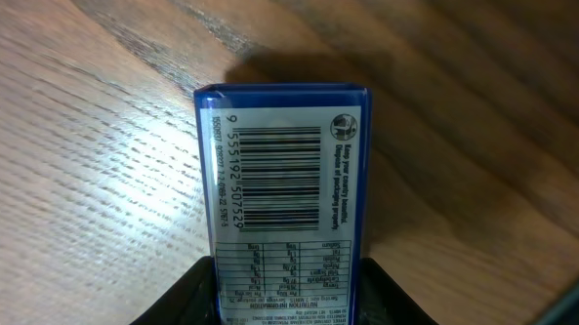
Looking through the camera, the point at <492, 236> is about 106 mm away.
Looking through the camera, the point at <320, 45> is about 86 mm away.
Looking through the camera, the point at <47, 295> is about 115 mm away.
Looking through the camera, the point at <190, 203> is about 102 mm away.
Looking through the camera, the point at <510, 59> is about 87 mm away.
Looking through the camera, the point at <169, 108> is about 92 mm away.
